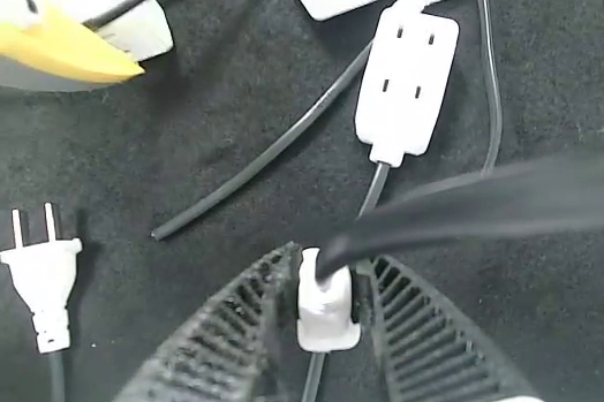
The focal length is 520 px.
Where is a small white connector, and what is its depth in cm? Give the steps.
Location: (326, 328)
Edges: (297, 300), (352, 300)
Apparent span = 352 − 297 = 55 px
Real span ≈ 1.2 cm
Depth = focal length × real span ÷ apparent span = 520 × 1.2 ÷ 55 = 11.3 cm
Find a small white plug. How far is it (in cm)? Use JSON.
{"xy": [42, 267], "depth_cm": 18.8}
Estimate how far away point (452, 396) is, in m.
0.09
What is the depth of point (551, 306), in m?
0.18
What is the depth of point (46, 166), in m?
0.21
